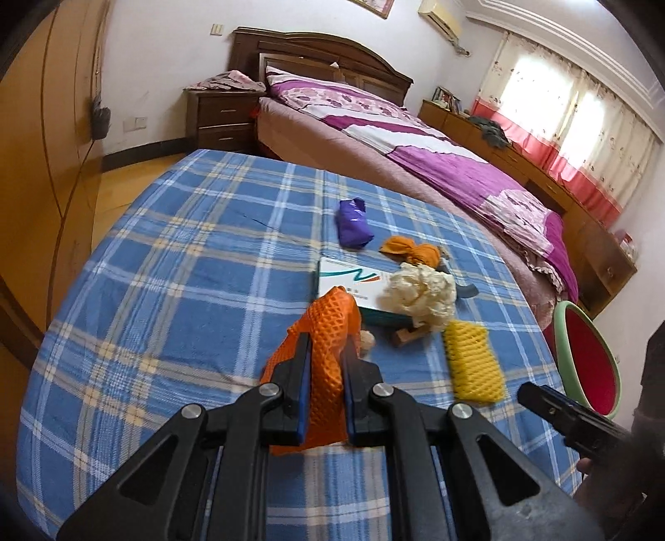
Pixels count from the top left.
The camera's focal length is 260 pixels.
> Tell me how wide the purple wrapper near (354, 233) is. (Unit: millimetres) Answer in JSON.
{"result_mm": 34}
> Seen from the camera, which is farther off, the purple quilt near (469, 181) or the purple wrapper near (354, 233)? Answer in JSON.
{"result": "purple quilt"}
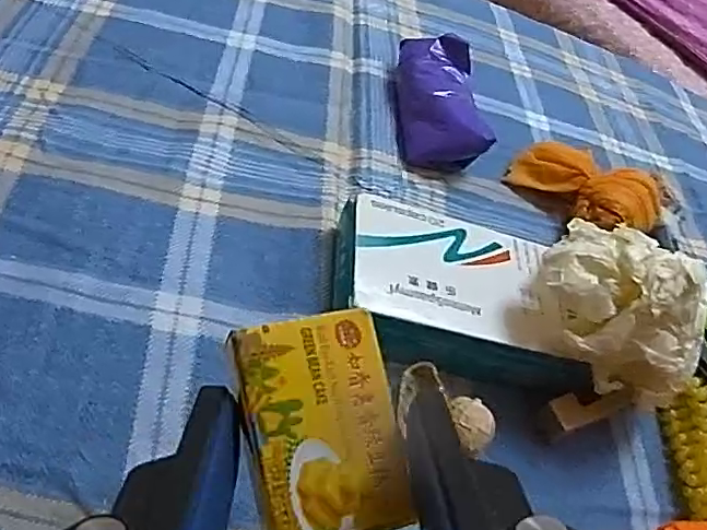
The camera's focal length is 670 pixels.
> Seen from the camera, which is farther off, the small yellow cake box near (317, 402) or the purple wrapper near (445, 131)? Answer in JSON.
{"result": "purple wrapper"}
